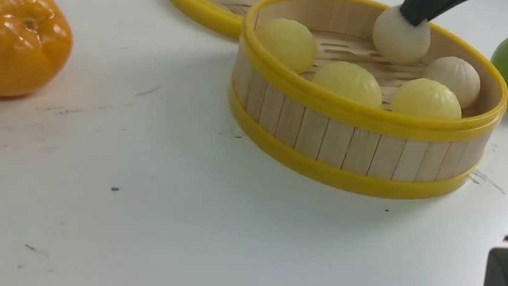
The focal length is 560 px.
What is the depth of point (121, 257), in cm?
30.1
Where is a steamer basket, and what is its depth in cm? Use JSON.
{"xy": [374, 151], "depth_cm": 38.6}
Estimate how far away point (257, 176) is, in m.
0.387
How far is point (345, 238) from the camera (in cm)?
36.1
